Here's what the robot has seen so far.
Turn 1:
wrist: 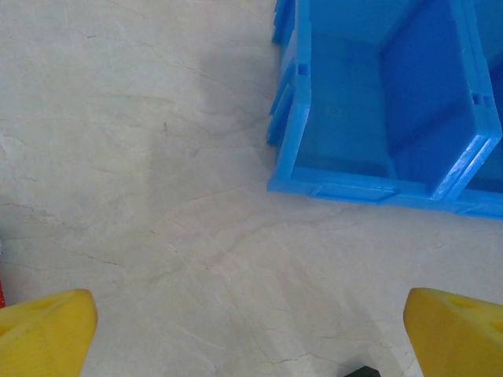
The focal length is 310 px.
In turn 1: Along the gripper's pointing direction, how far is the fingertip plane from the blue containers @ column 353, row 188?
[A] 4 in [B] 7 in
B
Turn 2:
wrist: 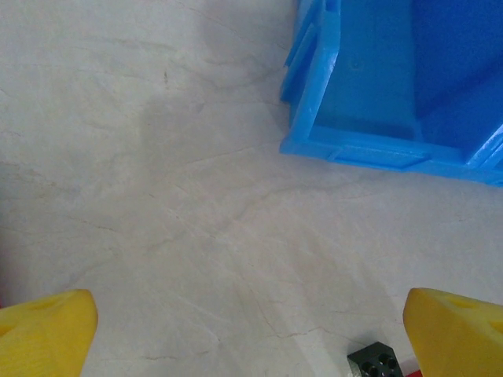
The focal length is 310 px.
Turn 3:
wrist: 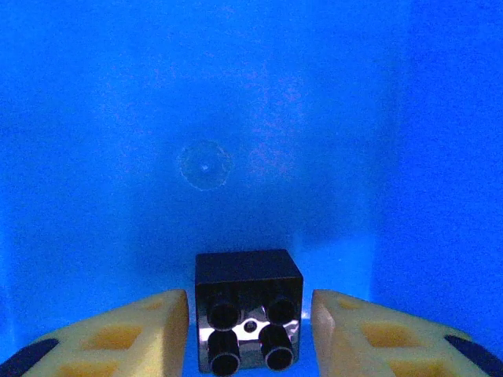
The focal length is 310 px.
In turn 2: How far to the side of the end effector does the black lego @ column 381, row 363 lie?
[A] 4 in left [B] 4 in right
B
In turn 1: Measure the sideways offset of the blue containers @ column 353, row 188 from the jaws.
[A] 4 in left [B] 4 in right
B
